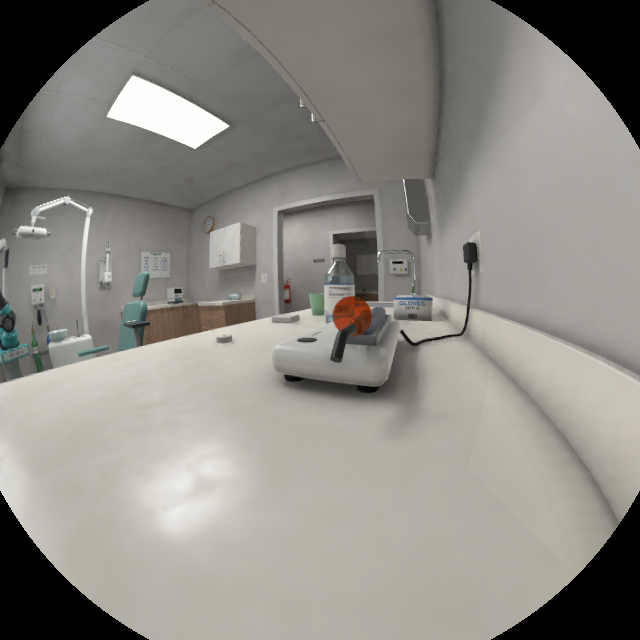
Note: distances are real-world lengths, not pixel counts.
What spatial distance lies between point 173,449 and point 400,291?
7.738 feet

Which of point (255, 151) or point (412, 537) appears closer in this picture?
point (412, 537)

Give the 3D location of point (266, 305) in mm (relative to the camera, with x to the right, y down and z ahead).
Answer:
(-731, -198, 2920)

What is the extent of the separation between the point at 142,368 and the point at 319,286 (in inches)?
163.81

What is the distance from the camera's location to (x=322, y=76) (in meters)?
0.26

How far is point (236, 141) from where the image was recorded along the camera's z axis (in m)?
1.72

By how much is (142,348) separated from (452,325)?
0.74 metres

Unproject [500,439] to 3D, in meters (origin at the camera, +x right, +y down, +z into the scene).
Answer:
(0.119, 0.079, 0.094)

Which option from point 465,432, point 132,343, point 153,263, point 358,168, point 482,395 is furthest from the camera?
point 153,263

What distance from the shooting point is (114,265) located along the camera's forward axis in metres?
2.17

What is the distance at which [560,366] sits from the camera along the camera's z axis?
0.09 m

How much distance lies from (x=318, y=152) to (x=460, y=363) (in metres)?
2.84

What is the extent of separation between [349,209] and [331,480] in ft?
14.46

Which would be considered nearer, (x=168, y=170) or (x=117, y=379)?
(x=117, y=379)

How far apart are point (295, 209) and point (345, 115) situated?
8.049ft

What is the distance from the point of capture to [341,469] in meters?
0.10

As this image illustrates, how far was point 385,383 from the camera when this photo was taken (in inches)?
8.19

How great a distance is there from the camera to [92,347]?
1191 millimetres

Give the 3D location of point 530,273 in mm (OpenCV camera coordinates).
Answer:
(225, -50, 153)

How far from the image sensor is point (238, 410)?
0.16m

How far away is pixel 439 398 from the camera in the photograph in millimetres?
165

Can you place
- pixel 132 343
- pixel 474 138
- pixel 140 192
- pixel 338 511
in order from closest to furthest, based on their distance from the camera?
pixel 338 511 → pixel 474 138 → pixel 132 343 → pixel 140 192

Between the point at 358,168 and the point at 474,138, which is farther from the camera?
the point at 358,168
